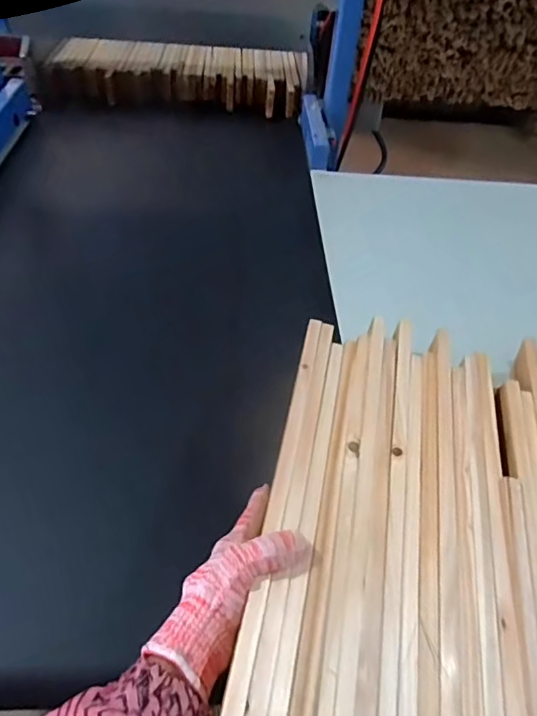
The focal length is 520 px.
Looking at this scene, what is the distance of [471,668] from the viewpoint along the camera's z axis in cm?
38.3

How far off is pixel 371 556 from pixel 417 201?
851mm

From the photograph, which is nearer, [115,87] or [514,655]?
[514,655]

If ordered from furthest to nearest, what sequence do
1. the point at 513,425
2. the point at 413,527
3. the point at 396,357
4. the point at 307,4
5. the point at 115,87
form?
the point at 115,87, the point at 307,4, the point at 396,357, the point at 513,425, the point at 413,527

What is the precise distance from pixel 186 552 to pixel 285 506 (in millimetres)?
276

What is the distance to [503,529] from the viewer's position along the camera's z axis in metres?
0.457

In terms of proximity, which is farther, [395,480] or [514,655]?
[395,480]

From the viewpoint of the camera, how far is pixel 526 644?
39.6 cm

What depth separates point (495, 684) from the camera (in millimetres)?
376

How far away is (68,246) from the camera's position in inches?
31.60

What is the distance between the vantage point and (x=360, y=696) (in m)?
0.361

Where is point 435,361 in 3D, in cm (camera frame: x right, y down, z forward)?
(19.0, 0.4, 59.0)

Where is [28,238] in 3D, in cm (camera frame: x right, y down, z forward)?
(-36.7, -18.2, 79.5)

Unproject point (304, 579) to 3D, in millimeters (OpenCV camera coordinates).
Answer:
(28, 173, 406)

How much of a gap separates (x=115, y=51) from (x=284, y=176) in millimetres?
495

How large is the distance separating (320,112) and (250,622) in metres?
1.028

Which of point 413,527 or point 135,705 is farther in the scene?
point 413,527

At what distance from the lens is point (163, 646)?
0.361m

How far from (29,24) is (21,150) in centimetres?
33.6

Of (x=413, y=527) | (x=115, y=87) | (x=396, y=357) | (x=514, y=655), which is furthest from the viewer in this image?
(x=115, y=87)

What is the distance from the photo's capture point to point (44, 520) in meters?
0.621

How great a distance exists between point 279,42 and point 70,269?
67.0 centimetres

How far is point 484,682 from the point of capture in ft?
1.237
